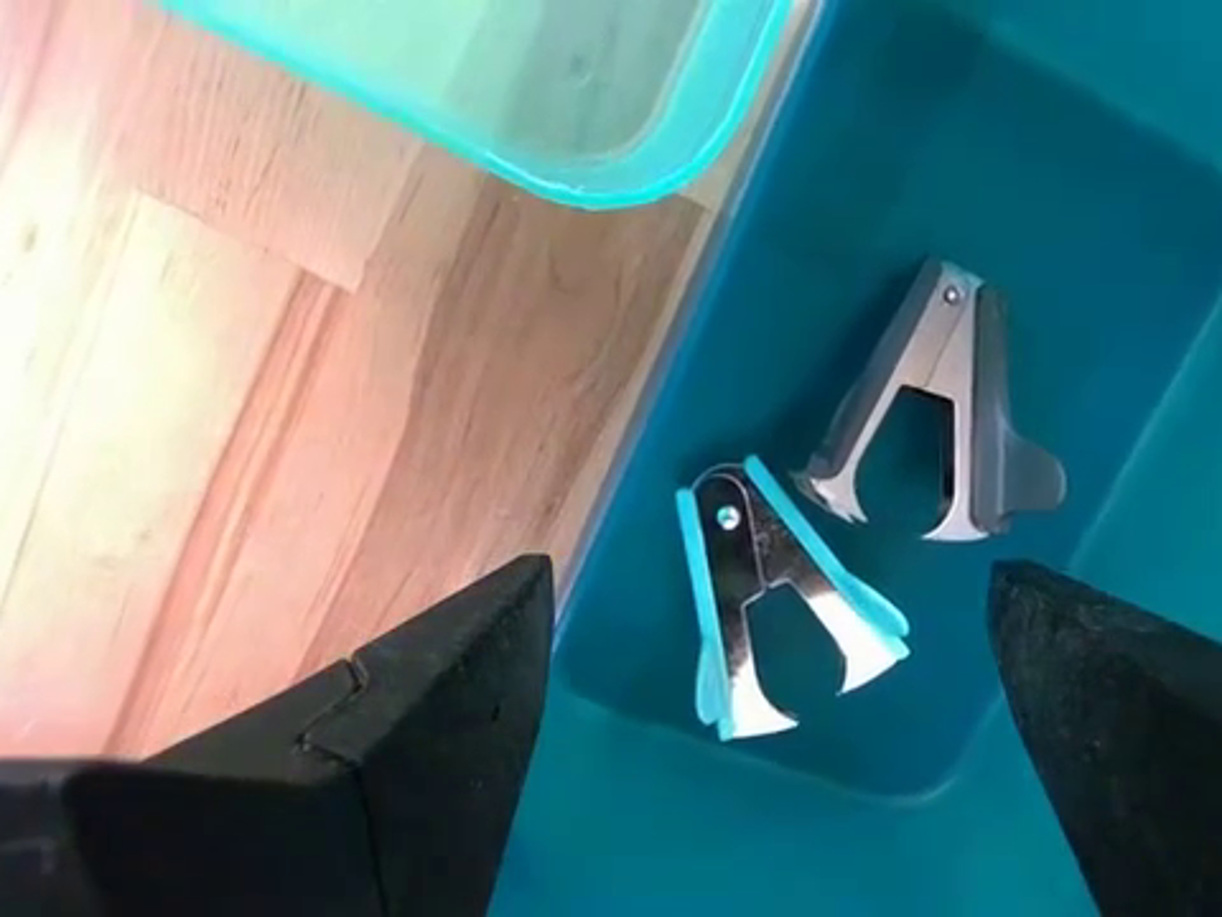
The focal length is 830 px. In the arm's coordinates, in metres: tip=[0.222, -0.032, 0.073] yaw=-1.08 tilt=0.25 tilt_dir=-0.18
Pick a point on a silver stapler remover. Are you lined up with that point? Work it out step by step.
Silver stapler remover: pixel (938, 355)
Spot straight below the gripper: (700, 512)
Gap right in the picture ≈ 0.046 m
Gap up in the picture ≈ 0.032 m
Picture right, in the arm's axes = (cos(yaw), sin(yaw)) = (cos(-1.08), sin(-1.08)) = (0.471, -0.882)
Picture up, in the arm's axes = (-sin(yaw), cos(yaw)) = (0.882, 0.471)
Move = gap right × picture right + gap up × picture up = 0.046 × (0.471, -0.882) + 0.032 × (0.882, 0.471) = (0.050, -0.025) m
New position = tip + move = (0.222, -0.032) + (0.050, -0.025) = (0.272, -0.057) m
Length of the move = √(0.050² + (-0.025)²) = 0.056 m
Lined up (within 0.02 m)? 0.056 ≥ 0.02, so no
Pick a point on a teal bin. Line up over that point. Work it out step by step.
Teal bin: pixel (1205, 166)
Spot straight below the gripper: (700, 512)
Gap right in the picture ≈ 0.112 m
Gap up in the picture ≈ 0.072 m
Picture right, in the arm's axes = (cos(yaw), sin(yaw)) = (cos(-1.08), sin(-1.08)) = (0.471, -0.882)
Picture up, in the arm's axes = (-sin(yaw), cos(yaw)) = (0.882, 0.471)
Move = gap right × picture right + gap up × picture up = 0.112 × (0.471, -0.882) + 0.072 × (0.882, 0.471) = (0.116, -0.065) m
New position = tip + move = (0.222, -0.032) + (0.116, -0.065) = (0.338, -0.097) m
Length of the move = √(0.116² + (-0.065)²) = 0.133 m
Lined up to begin with (within 0.02 m)? 0.133 ≥ 0.02, so no
